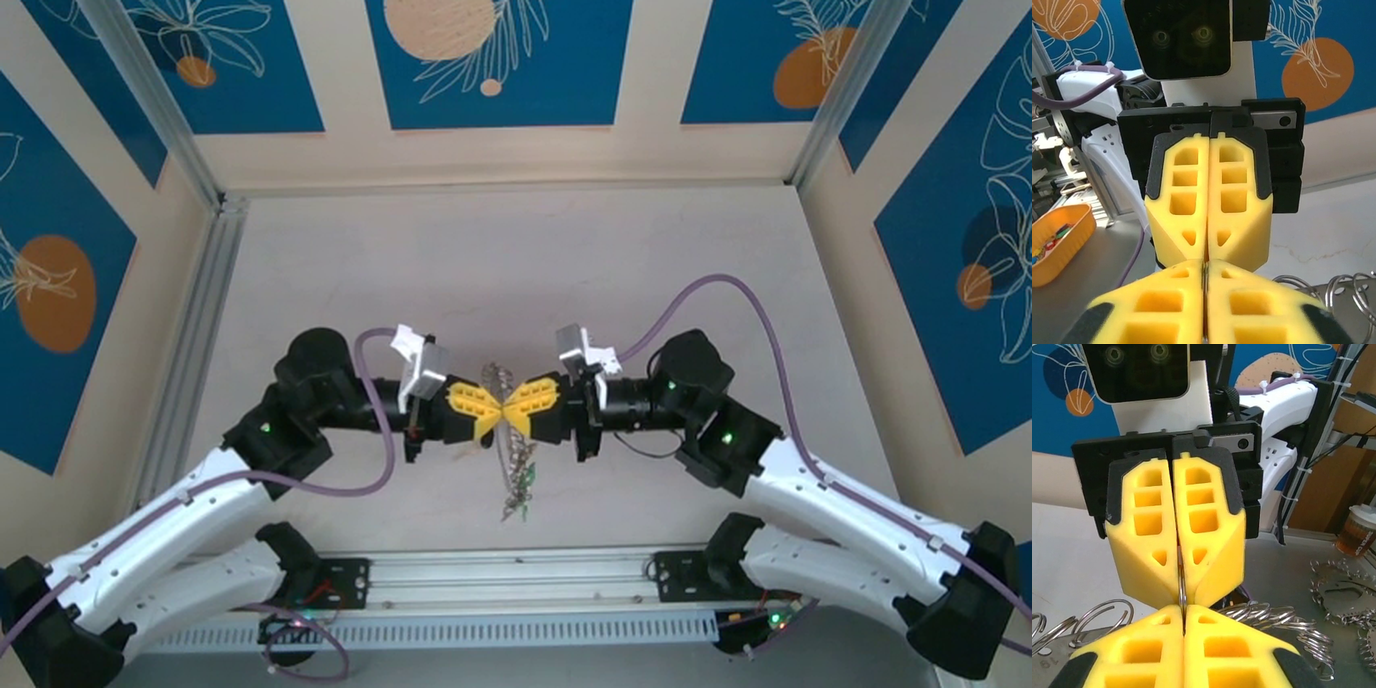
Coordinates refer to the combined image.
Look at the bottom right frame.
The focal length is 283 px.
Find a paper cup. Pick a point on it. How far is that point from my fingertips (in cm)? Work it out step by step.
Where the fingertips would meet: at (1185, 620), depth ≈ 9.4 cm
Paper cup: at (1361, 529), depth ≈ 73.4 cm
Forward = object depth - fingertip depth = 73.4 - 9.4 = 64.0 cm
Right of the fingertips ≈ 47.3 cm
Down from the fingertips ≈ 0.1 cm
Distance = √(forward² + right² + down²) = √(64.0² + 47.3² + 0.1²) = 79.6 cm
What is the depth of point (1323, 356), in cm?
60.7
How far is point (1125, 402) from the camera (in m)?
0.139
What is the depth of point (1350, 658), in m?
0.479
